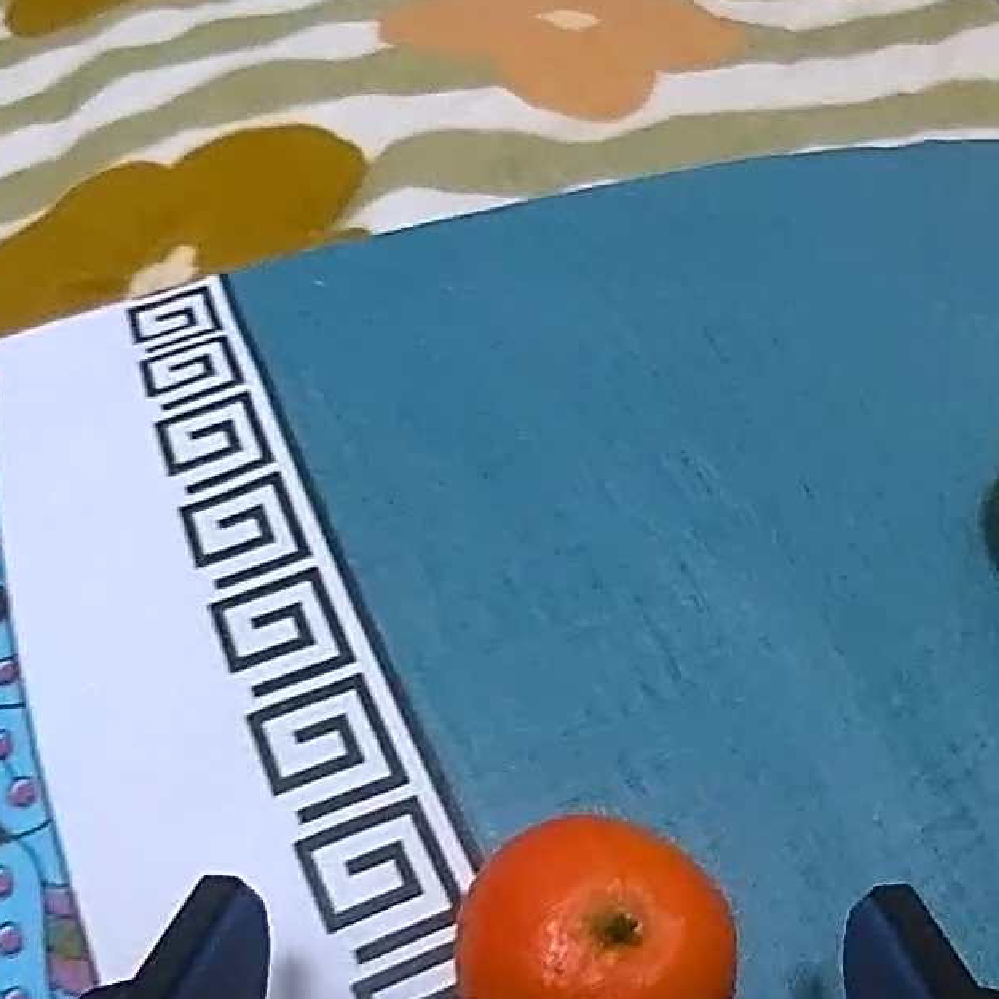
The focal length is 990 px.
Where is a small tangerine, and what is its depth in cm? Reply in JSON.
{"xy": [596, 951], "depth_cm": 11.9}
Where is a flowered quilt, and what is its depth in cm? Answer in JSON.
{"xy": [90, 142], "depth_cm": 57.0}
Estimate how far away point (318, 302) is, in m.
0.223
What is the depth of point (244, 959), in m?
0.106
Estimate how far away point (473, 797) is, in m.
0.159
